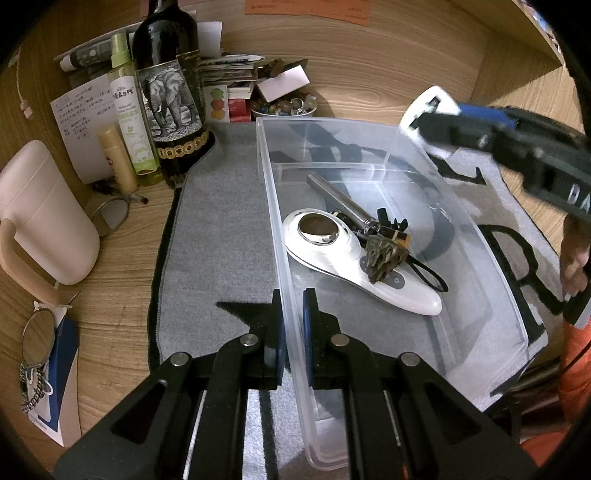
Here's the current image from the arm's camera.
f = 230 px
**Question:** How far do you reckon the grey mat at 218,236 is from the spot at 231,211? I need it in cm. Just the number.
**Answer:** 3.3

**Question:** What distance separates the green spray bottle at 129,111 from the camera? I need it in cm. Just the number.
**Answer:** 17.6

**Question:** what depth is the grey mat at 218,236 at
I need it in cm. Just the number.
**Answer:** 20.5

